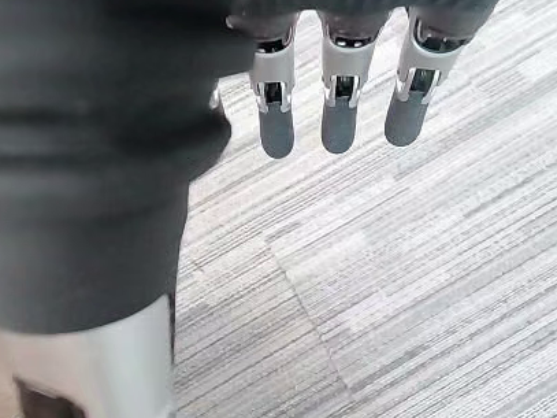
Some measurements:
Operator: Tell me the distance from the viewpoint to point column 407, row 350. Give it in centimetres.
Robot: It's roughly 56.3 cm from the lens.
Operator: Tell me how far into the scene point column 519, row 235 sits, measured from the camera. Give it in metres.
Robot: 0.614 m.
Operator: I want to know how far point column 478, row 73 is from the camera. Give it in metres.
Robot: Approximately 0.752 m.
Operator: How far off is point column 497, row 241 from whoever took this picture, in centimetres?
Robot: It's roughly 61.4 cm from the lens.
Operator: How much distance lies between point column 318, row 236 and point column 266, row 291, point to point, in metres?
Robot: About 0.115 m apart.
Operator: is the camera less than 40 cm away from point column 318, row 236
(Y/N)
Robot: N
